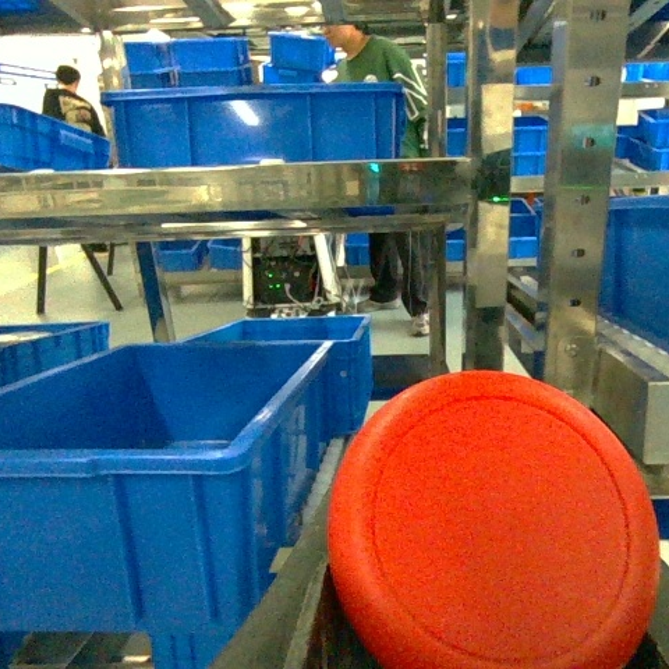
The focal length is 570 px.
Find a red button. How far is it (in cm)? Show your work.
Pixel: (492, 519)
Edges: (328, 519), (655, 519)
Span in the image = 655 - 328 = 327 px
Real span ~ 3.9 cm
Depth = focal length * real span / span in the image = 570 * 3.9 / 327 = 6.8 cm
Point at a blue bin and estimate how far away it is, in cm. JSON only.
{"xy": [121, 473], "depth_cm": 42.6}
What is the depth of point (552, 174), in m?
0.54
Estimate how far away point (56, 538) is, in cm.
45.2
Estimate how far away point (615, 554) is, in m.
0.06
